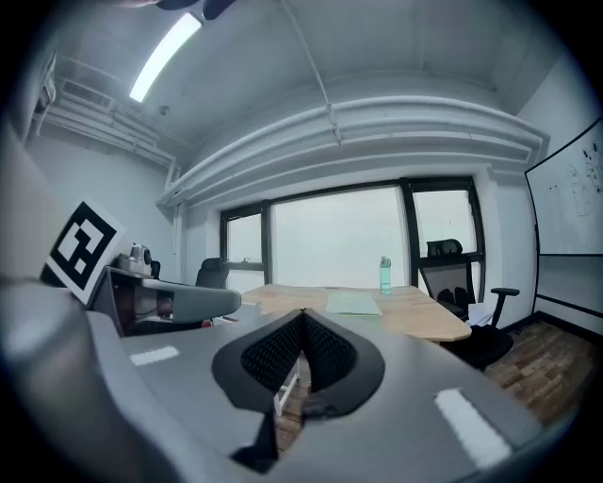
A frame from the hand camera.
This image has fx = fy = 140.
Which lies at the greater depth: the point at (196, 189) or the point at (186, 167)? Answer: The point at (186, 167).
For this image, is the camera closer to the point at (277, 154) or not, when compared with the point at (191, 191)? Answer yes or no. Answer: Yes.
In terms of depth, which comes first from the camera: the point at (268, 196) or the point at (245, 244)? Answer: The point at (268, 196).
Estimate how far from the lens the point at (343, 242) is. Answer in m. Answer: About 1.53 m.
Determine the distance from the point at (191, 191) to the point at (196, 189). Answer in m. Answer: About 0.11 m.
